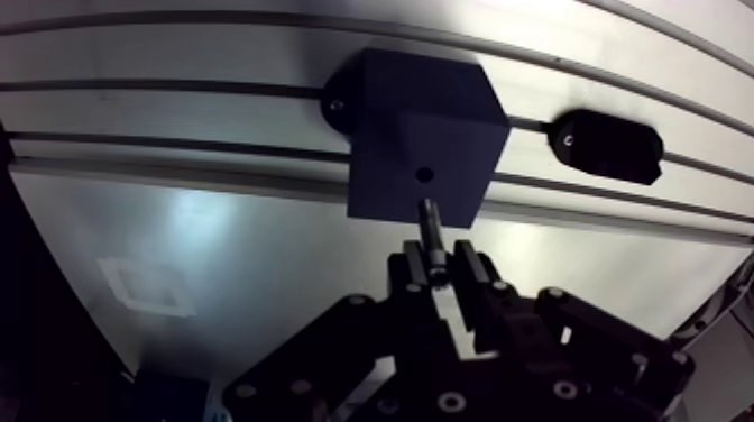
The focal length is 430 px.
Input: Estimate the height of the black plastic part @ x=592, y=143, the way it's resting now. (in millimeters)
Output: 35 mm
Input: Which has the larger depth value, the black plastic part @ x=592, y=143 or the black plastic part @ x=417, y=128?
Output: The black plastic part @ x=592, y=143
